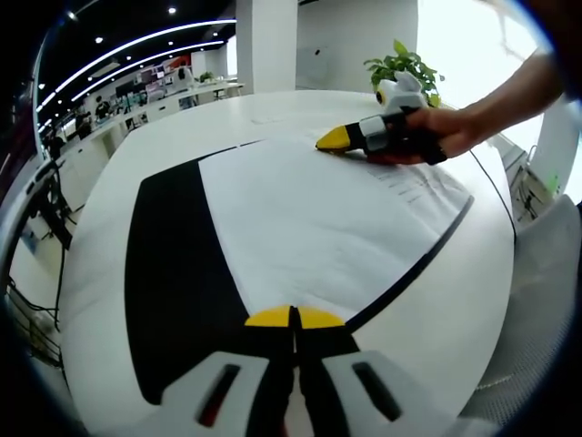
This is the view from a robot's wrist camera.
How far from the camera would you say the spot at (x=330, y=68) is? [millimeters] Number only.
=> 2335
How far from the camera would you say the spot at (x=187, y=310) is? [millimeters] Number only.
=> 114
Is the spot at (x=248, y=91) farther from the camera than the spot at (x=361, y=110), or is it the other way around?
=> spot at (x=248, y=91)
What's the distance from my viewpoint to the spot at (x=377, y=251)? [millimeters] Number only.
=> 150
Check whether the distance from the camera to the spot at (x=265, y=157) exceeds 600mm. (yes/no)
=> no
Give the 3D distance separating the spot at (x=361, y=110) and the spot at (x=248, y=91). [millimeters] Number only.
=> 2449
Depth estimate for the spot at (x=186, y=119), please. [millimeters] Number only.
=> 534
